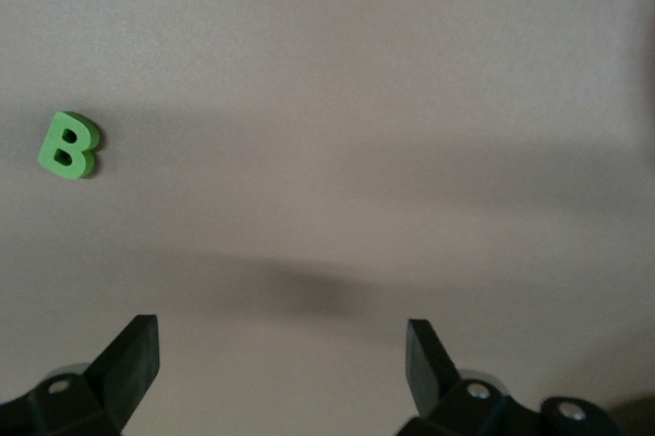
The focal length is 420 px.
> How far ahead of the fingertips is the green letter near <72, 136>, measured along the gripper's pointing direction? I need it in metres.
About 0.058 metres.
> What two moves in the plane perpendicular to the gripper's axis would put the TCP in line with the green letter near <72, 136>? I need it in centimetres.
Move 11.2 centimetres left and 7.9 centimetres up.
